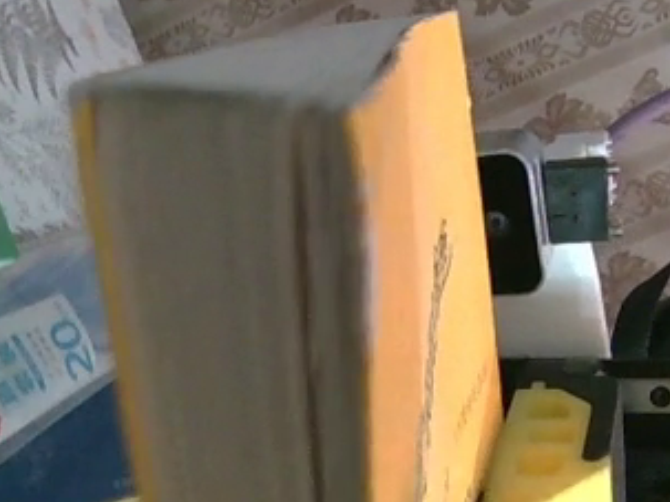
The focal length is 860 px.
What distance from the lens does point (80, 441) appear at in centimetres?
41.9

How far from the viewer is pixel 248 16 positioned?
2.513 feet

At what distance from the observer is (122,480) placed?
43.7 centimetres

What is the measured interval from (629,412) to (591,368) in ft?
0.078

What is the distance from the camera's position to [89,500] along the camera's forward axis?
40.5 centimetres

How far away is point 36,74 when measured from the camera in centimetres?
53.9

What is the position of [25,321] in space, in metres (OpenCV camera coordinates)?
(-0.146, 0.034, 0.409)

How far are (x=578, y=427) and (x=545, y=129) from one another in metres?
0.567

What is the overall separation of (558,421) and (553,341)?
5.9cm

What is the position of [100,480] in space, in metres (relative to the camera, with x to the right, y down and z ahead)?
(-0.114, 0.112, 0.419)

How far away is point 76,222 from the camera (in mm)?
517

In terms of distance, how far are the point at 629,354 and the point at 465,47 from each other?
48.3 cm

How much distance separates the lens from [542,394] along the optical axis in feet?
0.676

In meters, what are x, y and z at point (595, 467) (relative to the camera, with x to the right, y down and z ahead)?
(0.051, 0.043, 0.168)

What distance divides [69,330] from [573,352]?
0.911ft

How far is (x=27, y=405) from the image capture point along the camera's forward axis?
38.3cm

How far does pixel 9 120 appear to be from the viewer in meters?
0.492
